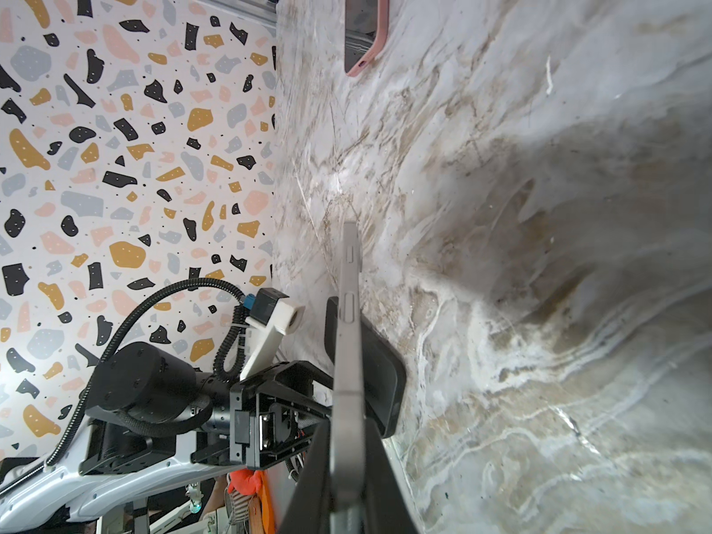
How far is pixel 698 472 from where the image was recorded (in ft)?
0.35

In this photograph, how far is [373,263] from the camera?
0.978 ft

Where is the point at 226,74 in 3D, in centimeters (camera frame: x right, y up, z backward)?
(-30.3, 42.0, -68.5)

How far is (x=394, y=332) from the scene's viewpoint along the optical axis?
0.27 m

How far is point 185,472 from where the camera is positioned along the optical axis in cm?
41.7

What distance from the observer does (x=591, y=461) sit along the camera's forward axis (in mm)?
136

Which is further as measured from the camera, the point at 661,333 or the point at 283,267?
the point at 283,267

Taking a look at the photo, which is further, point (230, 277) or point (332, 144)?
point (230, 277)

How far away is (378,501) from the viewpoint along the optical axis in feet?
0.21

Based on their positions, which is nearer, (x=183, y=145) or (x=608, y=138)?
(x=608, y=138)

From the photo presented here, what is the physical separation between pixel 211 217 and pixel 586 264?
28.61 inches

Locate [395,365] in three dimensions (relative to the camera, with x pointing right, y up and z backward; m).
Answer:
(0.034, -0.079, -0.258)

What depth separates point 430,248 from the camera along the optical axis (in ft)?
0.74

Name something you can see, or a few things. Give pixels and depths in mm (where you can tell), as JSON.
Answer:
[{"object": "phone", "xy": [362, 27], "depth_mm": 307}, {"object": "case", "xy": [380, 365]}]

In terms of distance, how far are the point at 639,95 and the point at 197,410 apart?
1.243ft

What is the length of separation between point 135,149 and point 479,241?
0.73 m

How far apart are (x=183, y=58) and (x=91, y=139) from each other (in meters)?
0.25

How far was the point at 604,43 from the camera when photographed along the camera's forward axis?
131 mm
